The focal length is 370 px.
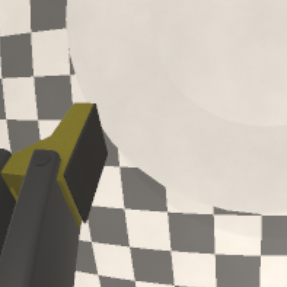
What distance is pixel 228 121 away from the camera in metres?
0.216

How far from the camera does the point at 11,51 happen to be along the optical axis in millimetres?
261

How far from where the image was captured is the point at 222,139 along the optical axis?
21.6 cm

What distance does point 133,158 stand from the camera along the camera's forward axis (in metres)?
0.227

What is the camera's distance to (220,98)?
0.702 feet

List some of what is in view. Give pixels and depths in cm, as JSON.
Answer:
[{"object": "plate", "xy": [262, 16], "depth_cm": 19.2}]
